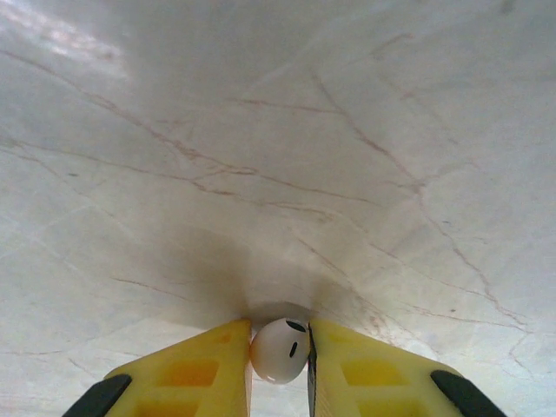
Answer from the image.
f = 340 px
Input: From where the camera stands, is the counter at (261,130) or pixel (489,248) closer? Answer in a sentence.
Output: It looks like the counter at (261,130) is nearer.
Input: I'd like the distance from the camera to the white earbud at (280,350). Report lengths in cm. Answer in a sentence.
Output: The camera is 8.3 centimetres from the white earbud at (280,350).
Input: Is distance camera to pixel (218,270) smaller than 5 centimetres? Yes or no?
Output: no
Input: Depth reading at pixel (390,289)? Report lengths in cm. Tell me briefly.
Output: Estimated at 8.3 centimetres.
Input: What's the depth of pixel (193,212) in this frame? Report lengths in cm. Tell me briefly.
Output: Depth: 6.2 centimetres.
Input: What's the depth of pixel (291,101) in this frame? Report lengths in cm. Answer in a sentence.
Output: Its depth is about 4.8 centimetres.
